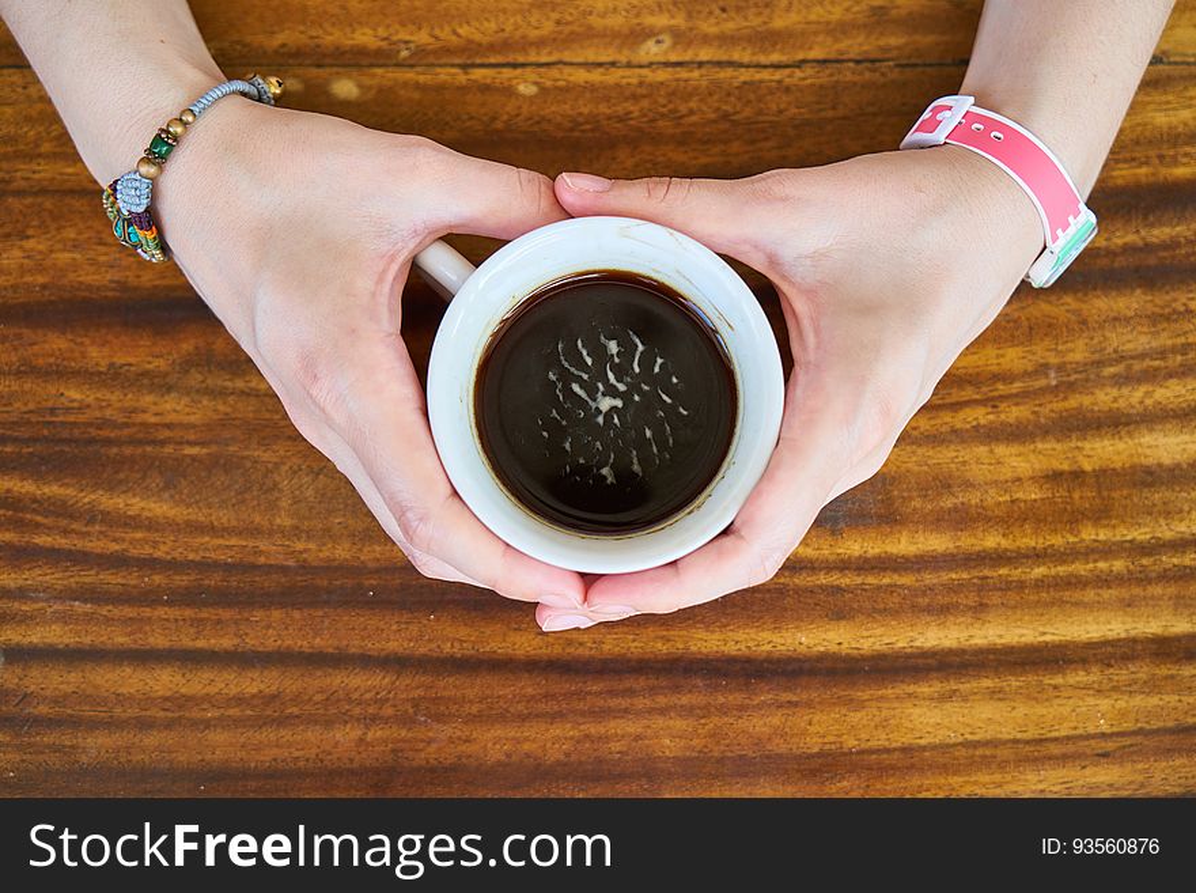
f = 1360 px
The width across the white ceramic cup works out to 10.1 centimeters.
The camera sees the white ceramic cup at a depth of 34.7 centimeters.
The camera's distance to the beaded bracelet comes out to 37.2 centimeters.
